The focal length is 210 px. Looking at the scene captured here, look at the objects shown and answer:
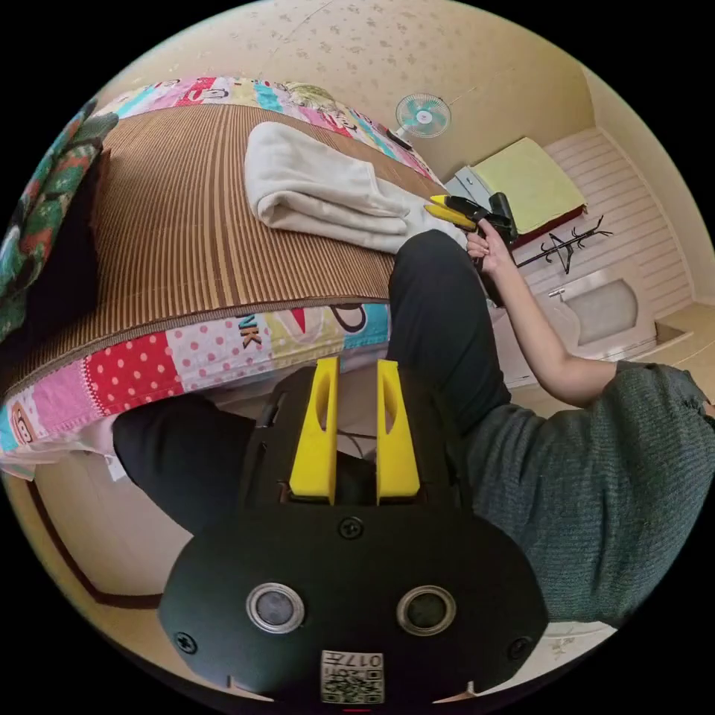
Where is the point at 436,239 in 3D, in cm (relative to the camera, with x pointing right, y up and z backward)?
(14.1, 23.6, -34.1)

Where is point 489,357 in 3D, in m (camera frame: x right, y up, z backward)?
(0.211, 0.010, -0.307)

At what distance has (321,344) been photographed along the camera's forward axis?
320mm

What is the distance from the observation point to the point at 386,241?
0.403 meters

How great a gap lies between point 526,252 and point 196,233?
2.909 meters

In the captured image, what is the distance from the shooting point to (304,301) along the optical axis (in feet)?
0.949

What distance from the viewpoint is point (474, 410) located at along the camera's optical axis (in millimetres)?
304

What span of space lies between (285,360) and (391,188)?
608 mm

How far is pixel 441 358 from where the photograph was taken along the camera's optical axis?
30.9 centimetres

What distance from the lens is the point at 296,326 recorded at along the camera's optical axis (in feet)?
0.924

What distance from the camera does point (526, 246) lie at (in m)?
1.756

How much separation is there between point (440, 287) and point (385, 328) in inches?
5.77

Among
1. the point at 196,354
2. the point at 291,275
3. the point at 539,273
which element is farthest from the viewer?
the point at 539,273

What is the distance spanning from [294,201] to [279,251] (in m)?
0.080

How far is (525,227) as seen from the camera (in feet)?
4.769

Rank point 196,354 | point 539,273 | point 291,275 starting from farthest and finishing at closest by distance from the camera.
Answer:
point 539,273 > point 291,275 > point 196,354

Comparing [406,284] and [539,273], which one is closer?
[406,284]

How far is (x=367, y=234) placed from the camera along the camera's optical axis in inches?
14.57

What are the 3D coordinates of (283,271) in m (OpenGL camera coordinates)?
(-0.113, 0.134, -0.273)

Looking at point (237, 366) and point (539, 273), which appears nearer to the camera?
point (237, 366)

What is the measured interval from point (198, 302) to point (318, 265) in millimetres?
193

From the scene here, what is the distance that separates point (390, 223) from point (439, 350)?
0.301 metres
